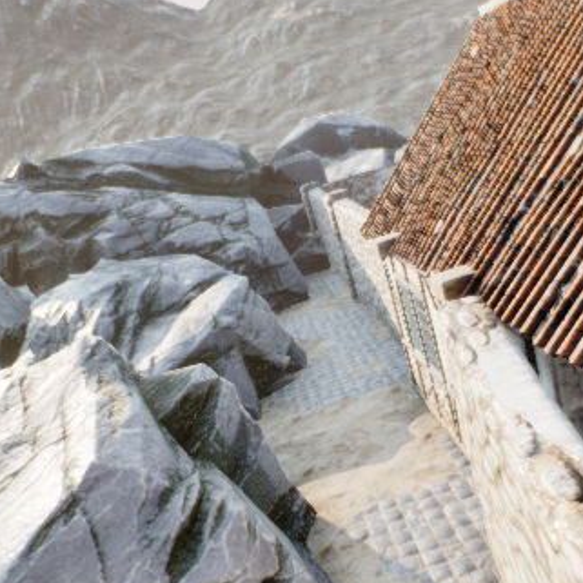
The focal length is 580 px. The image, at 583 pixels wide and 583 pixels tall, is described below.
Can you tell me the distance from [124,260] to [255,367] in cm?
776

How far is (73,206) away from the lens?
65.7 ft

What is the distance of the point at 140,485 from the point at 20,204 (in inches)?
695

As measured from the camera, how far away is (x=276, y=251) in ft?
63.4

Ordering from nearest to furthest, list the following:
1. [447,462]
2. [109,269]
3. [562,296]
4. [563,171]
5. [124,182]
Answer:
[562,296], [563,171], [447,462], [109,269], [124,182]

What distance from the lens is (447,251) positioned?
7.22m

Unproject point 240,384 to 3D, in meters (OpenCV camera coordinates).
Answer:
(-1.08, 1.92, 11.74)

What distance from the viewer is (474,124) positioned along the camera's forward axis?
334 inches

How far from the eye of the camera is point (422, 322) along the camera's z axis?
351 inches

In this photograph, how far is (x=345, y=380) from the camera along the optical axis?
40.6 feet

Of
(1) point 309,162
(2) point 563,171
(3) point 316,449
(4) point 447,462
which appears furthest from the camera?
(1) point 309,162

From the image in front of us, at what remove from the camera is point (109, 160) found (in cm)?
2285

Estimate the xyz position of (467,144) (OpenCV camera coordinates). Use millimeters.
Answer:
(2344, -1958, 8312)

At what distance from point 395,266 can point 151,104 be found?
7706 centimetres

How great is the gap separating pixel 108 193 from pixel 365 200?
32.1 ft

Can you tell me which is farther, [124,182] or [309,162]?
[309,162]

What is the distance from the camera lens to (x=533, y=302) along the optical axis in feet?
16.5

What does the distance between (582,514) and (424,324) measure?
19.8 ft

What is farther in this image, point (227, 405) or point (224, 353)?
point (224, 353)

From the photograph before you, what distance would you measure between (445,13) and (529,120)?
3437 inches

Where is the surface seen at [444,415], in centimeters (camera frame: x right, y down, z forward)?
(238, 199, 930)

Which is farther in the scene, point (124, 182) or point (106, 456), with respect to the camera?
point (124, 182)

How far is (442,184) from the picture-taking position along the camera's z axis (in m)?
8.41
